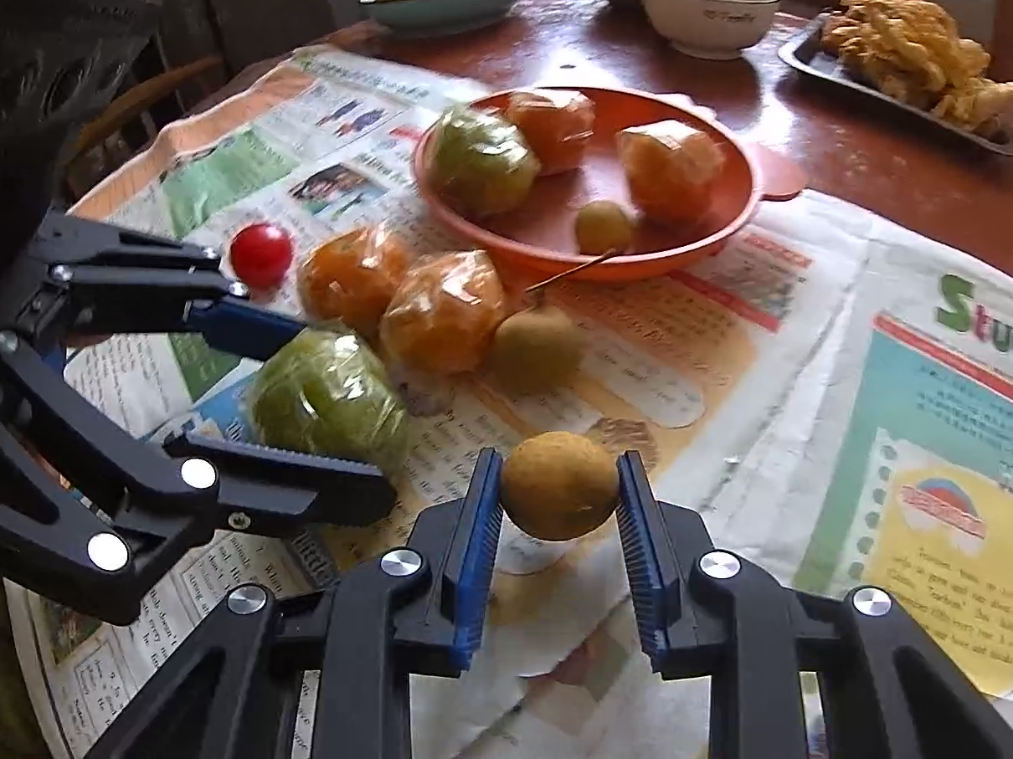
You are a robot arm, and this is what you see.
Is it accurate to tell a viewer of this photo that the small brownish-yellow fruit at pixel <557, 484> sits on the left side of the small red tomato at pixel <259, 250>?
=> no
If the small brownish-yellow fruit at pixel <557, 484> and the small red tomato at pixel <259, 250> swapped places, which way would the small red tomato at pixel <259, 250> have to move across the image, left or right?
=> right
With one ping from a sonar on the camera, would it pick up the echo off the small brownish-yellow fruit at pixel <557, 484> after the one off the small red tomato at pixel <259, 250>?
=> no
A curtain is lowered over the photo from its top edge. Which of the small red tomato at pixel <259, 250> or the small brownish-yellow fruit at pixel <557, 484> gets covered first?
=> the small red tomato
